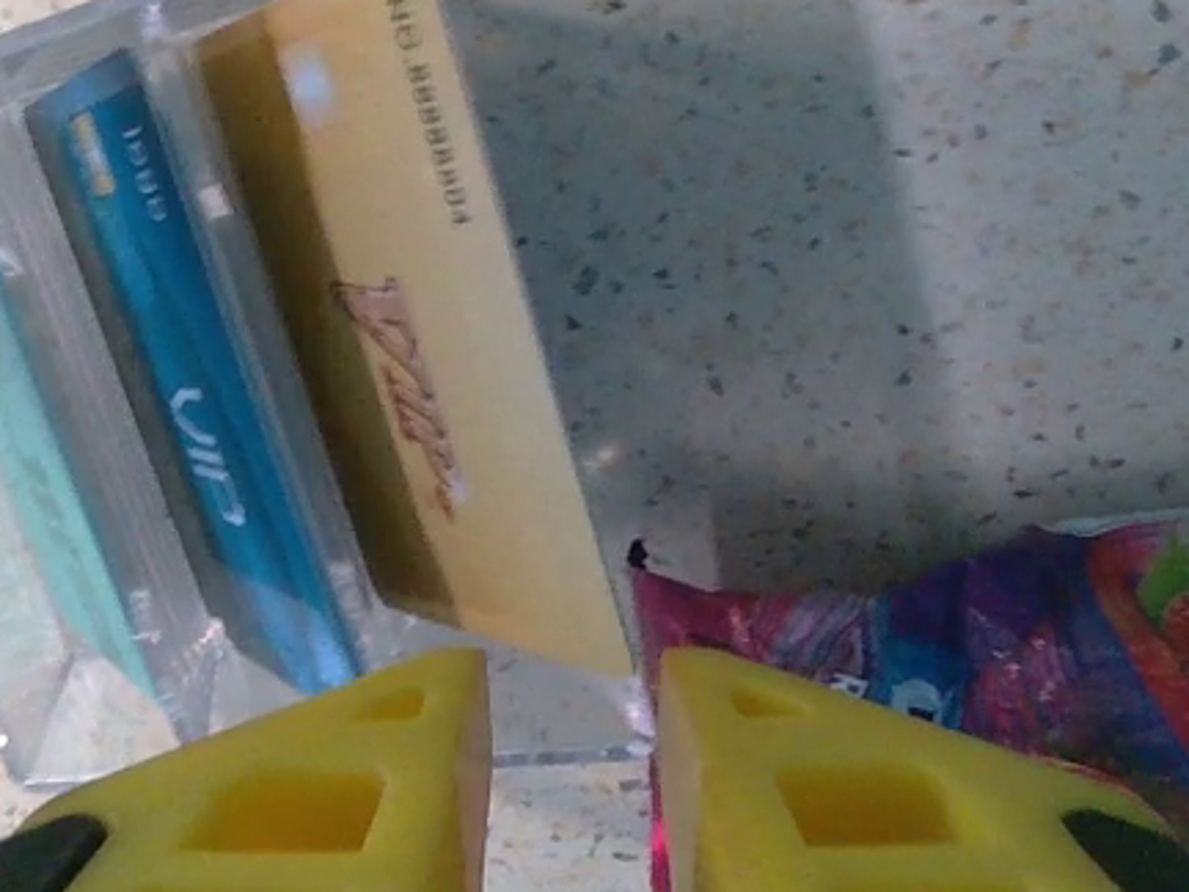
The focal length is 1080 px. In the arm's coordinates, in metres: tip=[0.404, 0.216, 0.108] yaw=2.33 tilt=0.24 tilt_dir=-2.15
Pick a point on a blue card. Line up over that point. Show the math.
Blue card: pixel (199, 428)
Where the gripper would land: (586, 552)
Offset right in the image ≈ -0.054 m
Offset up in the image ≈ 0.006 m
Image right, in the arm's axes = (cos(yaw), sin(yaw)) = (cos(2.33), sin(2.33)) = (-0.688, 0.725)
Image up, in the arm's axes = (-sin(yaw), cos(yaw)) = (-0.725, -0.688)
Move = offset right * image right + offset up * image up = -0.054 * (-0.688, 0.725) + 0.006 * (-0.725, -0.688) = (0.033, -0.043) m
Target = tip + move = (0.404, 0.216) + (0.033, -0.043) = (0.437, 0.173) m
Distance to move = sqrt(0.033^2 + (-0.043)^2) = 0.054 m
Lined up before moving (within 0.02 m)? 0.054 >= 0.02, so no
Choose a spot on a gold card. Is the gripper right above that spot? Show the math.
Gold card: pixel (419, 375)
Where the gripper would land: (586, 552)
Offset right in the image ≈ -0.021 m
Offset up in the image ≈ 0.016 m
Image right, in the arm's axes = (cos(yaw), sin(yaw)) = (cos(2.33), sin(2.33)) = (-0.688, 0.725)
Image up, in the arm's axes = (-sin(yaw), cos(yaw)) = (-0.725, -0.688)
Move = offset right * image right + offset up * image up = -0.021 * (-0.688, 0.725) + 0.016 * (-0.725, -0.688) = (0.003, -0.026) m
Target = tip + move = (0.404, 0.216) + (0.003, -0.026) = (0.407, 0.190) m
Distance to move = sqrt(0.003^2 + (-0.026)^2) = 0.026 m
Lined up (within 0.02 m)? 0.026 >= 0.02, so no
